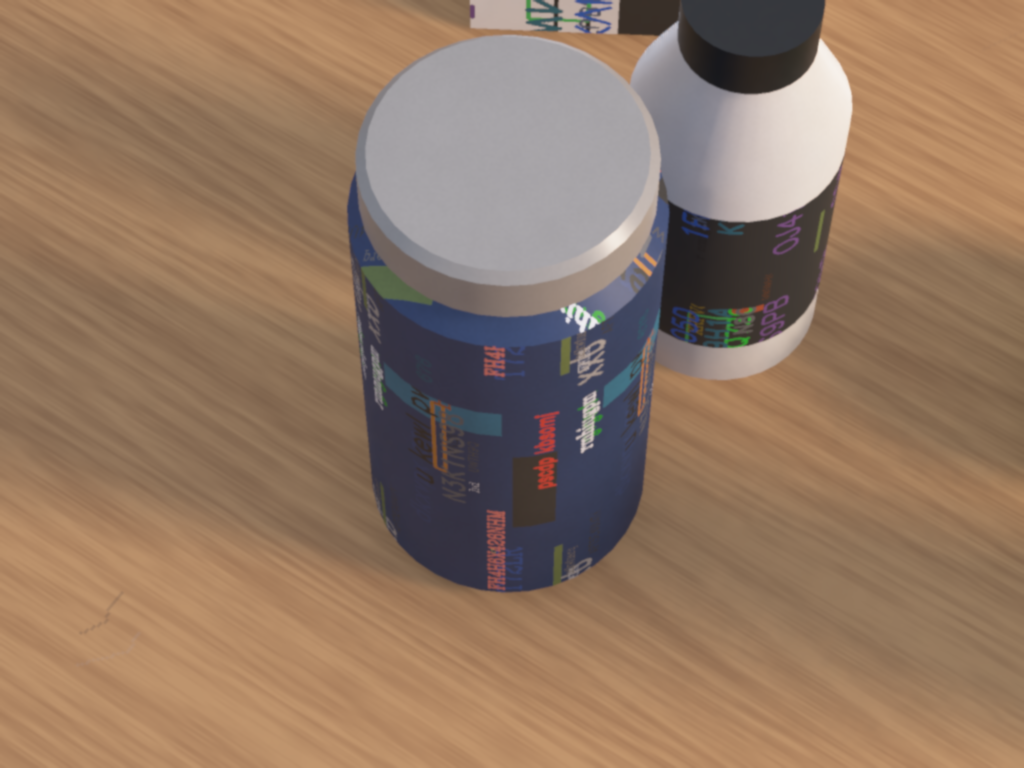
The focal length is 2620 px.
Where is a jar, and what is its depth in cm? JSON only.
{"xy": [507, 307], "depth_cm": 49.5}
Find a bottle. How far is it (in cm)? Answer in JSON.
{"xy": [743, 178], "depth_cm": 56.0}
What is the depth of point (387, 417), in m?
0.552
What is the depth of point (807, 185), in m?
0.568
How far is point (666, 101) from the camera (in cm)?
56.1
